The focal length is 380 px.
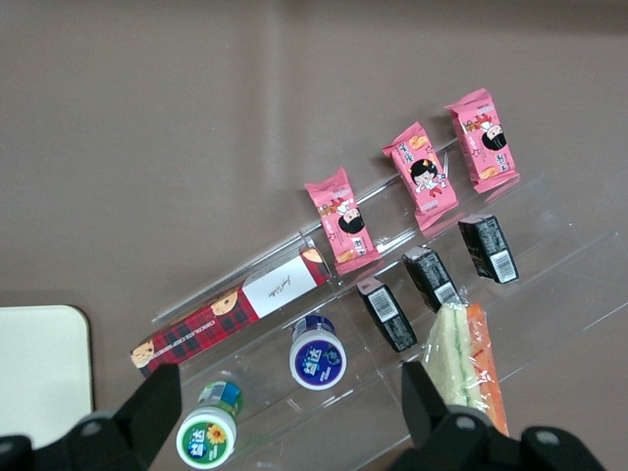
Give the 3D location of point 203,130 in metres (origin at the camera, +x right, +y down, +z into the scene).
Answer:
(-0.156, -0.143, 0.514)

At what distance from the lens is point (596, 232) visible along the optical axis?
541 mm

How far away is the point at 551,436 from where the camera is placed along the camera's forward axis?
0.09m

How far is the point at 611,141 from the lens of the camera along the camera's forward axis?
53.6cm

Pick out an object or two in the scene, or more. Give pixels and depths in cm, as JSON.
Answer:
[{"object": "sandwich", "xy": [461, 364], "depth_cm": 33.4}]

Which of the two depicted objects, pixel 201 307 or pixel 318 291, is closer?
pixel 201 307

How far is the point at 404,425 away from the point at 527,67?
20.83 inches

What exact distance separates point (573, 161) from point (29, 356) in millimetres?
808

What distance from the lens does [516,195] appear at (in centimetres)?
53.4

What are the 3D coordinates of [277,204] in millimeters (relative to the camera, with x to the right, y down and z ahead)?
(-57, -43, 522)

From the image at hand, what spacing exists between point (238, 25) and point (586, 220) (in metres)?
0.56

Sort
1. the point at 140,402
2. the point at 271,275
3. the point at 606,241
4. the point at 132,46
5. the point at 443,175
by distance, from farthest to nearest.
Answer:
the point at 606,241
the point at 132,46
the point at 443,175
the point at 271,275
the point at 140,402

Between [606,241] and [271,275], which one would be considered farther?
[606,241]

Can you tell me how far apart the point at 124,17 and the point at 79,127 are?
15.9cm

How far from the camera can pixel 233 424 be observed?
0.37 metres

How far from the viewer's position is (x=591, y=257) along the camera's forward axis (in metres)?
0.54

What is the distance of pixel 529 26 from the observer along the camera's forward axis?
52.5 centimetres

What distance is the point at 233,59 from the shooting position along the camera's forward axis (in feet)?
1.68
